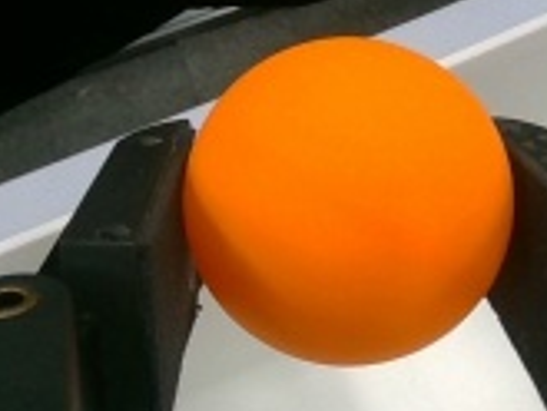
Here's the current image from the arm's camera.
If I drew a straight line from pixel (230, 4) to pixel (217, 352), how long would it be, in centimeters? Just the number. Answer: 108.0
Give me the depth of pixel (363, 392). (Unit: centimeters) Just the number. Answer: 21.6
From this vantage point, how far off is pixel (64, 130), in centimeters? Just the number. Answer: 126.8
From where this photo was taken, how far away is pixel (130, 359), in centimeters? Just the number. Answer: 7.9
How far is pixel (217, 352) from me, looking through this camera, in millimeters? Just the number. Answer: 212
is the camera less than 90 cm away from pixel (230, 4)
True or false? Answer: False.
